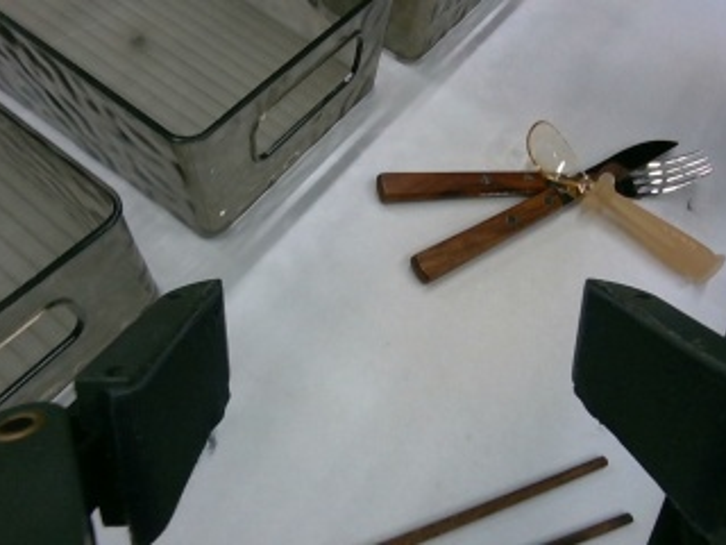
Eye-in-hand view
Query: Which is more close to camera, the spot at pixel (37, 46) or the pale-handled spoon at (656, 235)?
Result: the spot at pixel (37, 46)
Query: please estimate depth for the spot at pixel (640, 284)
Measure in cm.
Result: 27.4 cm
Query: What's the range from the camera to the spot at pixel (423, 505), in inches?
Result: 8.3 in
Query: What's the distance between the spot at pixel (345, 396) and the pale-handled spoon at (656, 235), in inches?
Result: 7.7 in
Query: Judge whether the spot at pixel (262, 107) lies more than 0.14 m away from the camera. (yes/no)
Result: yes
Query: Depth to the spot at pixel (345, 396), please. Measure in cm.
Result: 22.6 cm
